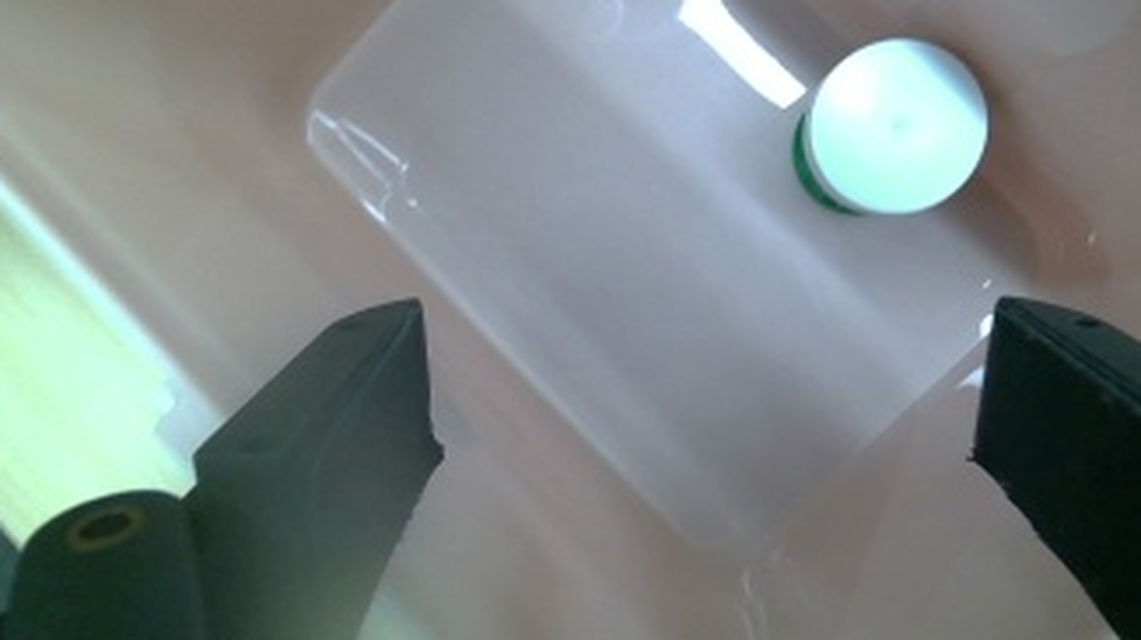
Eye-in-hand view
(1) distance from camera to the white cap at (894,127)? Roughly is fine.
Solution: 18 cm.
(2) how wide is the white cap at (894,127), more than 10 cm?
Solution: No.
